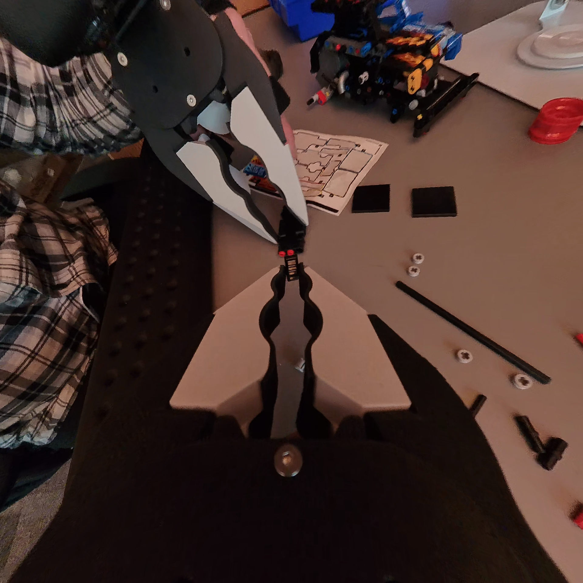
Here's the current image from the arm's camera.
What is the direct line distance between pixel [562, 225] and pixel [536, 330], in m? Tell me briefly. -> Pixel [562, 225] and pixel [536, 330] are 0.087m apart.
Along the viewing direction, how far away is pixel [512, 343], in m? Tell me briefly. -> Pixel [512, 343] appears at a camera distance of 0.147m.
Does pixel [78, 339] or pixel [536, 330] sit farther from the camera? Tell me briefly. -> Between pixel [536, 330] and pixel [78, 339], the one that lies farther from the camera is pixel [78, 339].
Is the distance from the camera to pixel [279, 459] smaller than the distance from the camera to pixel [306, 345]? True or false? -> true
